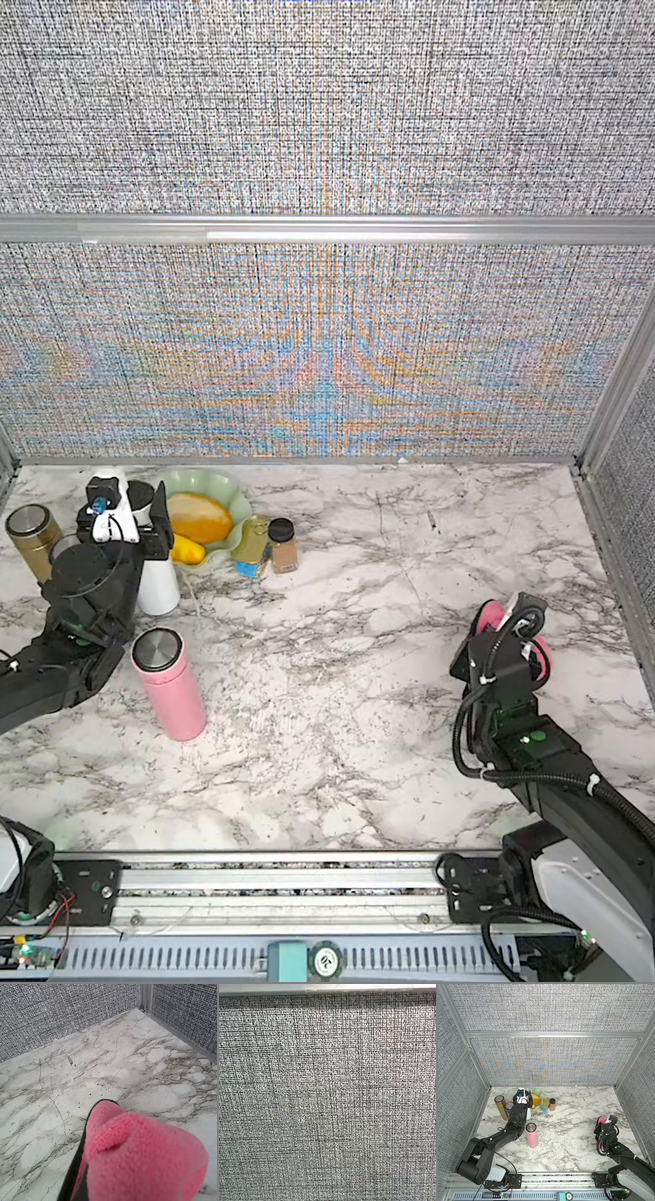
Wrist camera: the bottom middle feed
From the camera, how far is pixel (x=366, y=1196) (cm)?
About 47.5 centimetres
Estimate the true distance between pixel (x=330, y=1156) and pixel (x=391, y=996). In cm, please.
About 33.7 centimetres
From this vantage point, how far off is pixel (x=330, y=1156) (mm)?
About 477 millimetres
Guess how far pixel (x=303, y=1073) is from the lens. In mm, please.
About 450 millimetres
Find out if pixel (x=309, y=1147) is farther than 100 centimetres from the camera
No
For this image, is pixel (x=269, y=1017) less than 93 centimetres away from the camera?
Yes
